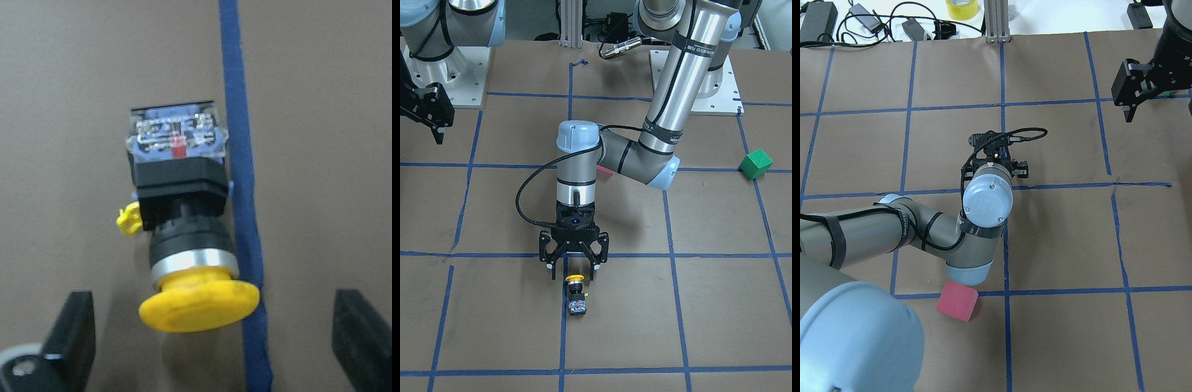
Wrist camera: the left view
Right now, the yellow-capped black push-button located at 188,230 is 1.2 inches from the gripper tips.
